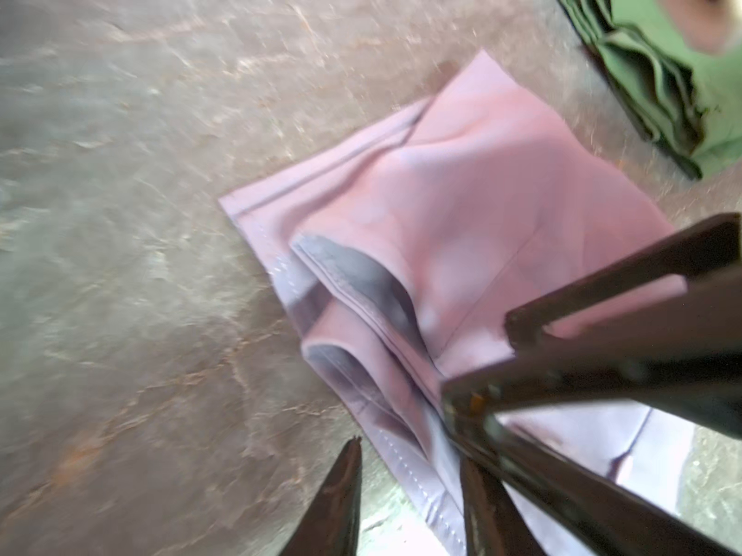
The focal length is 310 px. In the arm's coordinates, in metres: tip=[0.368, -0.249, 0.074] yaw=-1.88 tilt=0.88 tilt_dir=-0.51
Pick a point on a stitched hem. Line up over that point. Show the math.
Stitched hem: at (420, 473)
Where the gripper would land: (382, 437)
Gap right in the image ≈ 0.018 m
Gap up in the image ≈ -0.015 m
Image right, in the arm's axes = (cos(yaw), sin(yaw)) = (cos(-1.88), sin(-1.88)) = (-0.304, -0.953)
Image up, in the arm's axes = (-sin(yaw), cos(yaw)) = (0.953, -0.304)
Move = gap right × image right + gap up × image up = 0.018 × (-0.304, -0.953) + (-0.015) × (0.953, -0.304) = (-0.020, -0.013) m
New position = tip + move = (0.368, -0.249) + (-0.020, -0.013) = (0.348, -0.262) m
Distance to move = √((-0.020)² + (-0.013)²) = 0.024 m
Lined up to begin with (within 0.02 m)? 0.024 ≥ 0.02, so no
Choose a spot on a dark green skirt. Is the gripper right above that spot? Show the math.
Dark green skirt: at (721, 96)
Where the gripper would land: (382, 437)
Gap right in the image ≈ 0.273 m
Gap up in the image ≈ 0.240 m
Image right, in the arm's axes = (cos(yaw), sin(yaw)) = (cos(-1.88), sin(-1.88)) = (-0.304, -0.953)
Image up, in the arm's axes = (-sin(yaw), cos(yaw)) = (0.953, -0.304)
Move = gap right × image right + gap up × image up = 0.273 × (-0.304, -0.953) + 0.240 × (0.953, -0.304) = (0.146, -0.333) m
New position = tip + move = (0.368, -0.249) + (0.146, -0.333) = (0.514, -0.582) m
Distance to move = √(0.146² + (-0.333)²) = 0.364 m
Lined up (within 0.02 m)? 0.364 ≥ 0.02, so no
